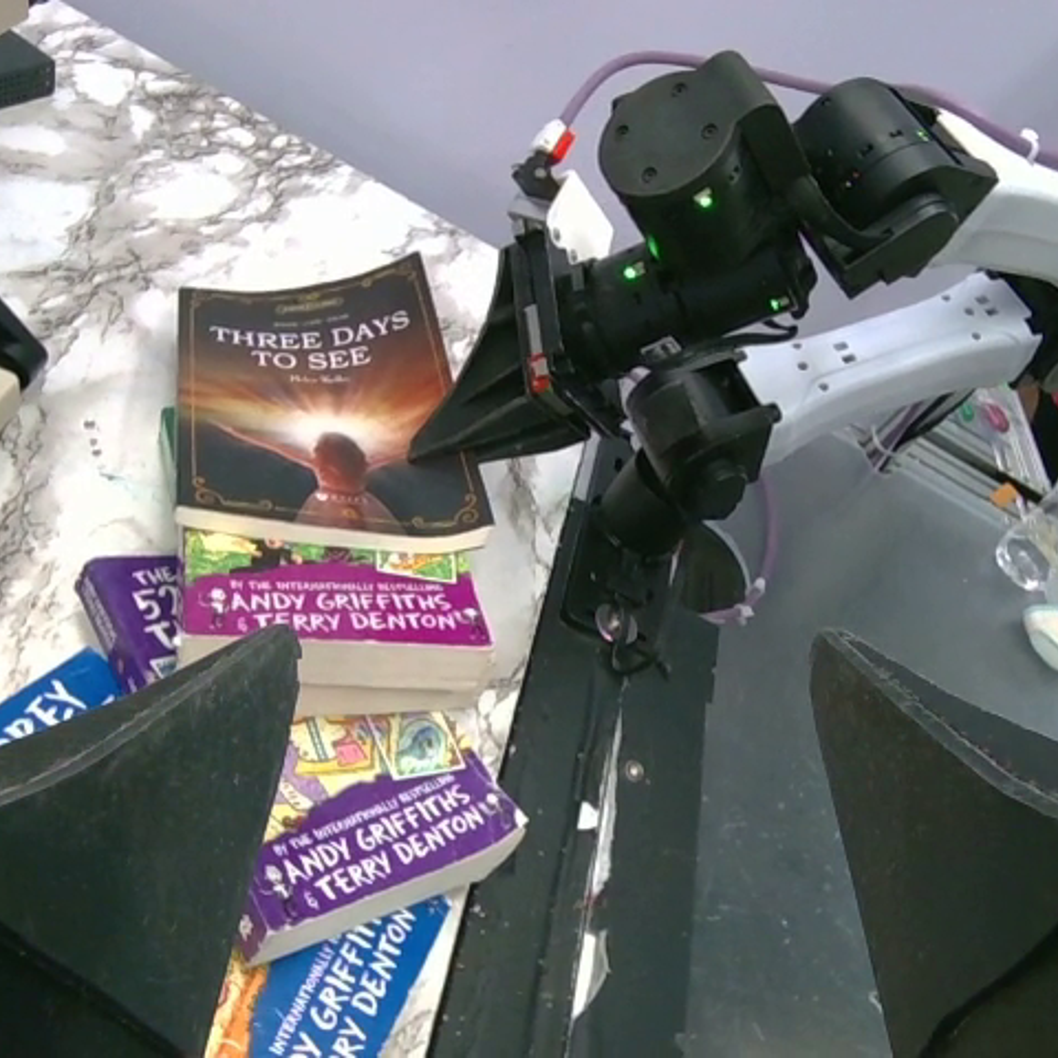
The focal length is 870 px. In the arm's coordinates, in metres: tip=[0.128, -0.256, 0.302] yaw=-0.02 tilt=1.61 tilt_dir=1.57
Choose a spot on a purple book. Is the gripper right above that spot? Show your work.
Purple book: at (415, 825)
Spot straight below the gripper: (273, 996)
Error right in the picture ≈ 0.044 m
Error up in the picture ≈ 0.073 m
Picture right, in the arm's axes = (cos(yaw), sin(yaw)) = (cos(-0.02), sin(-0.02)) = (1.000, -0.020)
Picture up, in the arm's axes = (-sin(yaw), cos(yaw)) = (0.020, 1.000)
Move = error right · picture right + error up · picture up = 0.044 · (1.000, -0.020) + 0.073 · (0.020, 1.000) = (0.045, 0.072) m
Goal = tip + move = (0.128, -0.256) + (0.045, 0.072) = (0.173, -0.184) m
Length of the move = √(0.045² + 0.072²) = 0.085 m
Lined up (within 0.02 m)? 0.085 ≥ 0.02, so no
